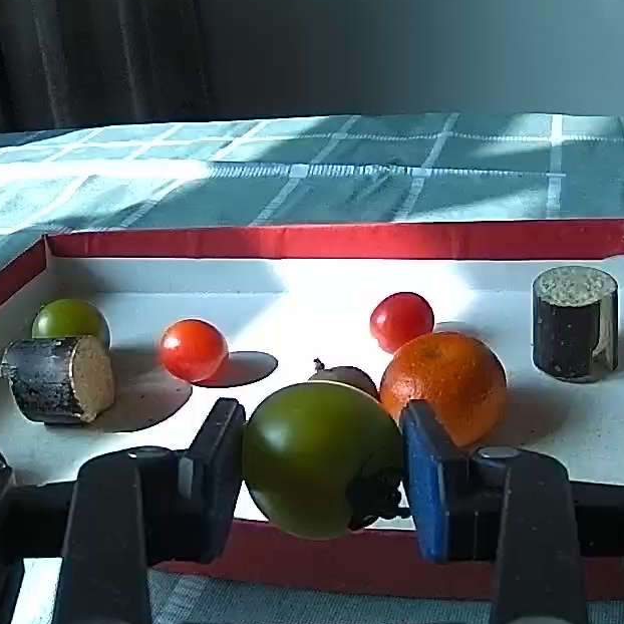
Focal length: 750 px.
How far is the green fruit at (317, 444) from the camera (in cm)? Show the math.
Actual size ≈ 2.9 cm
Edges: (293, 384), (352, 530)
Apparent size = √((352 − 293)² + (530 − 384)²) = 157 px
Depth = focal length × actual size ÷ apparent size = 750 × 2.9 ÷ 157 = 13.9 cm
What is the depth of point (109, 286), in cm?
39.0
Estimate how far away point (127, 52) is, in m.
1.306
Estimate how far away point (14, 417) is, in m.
0.292
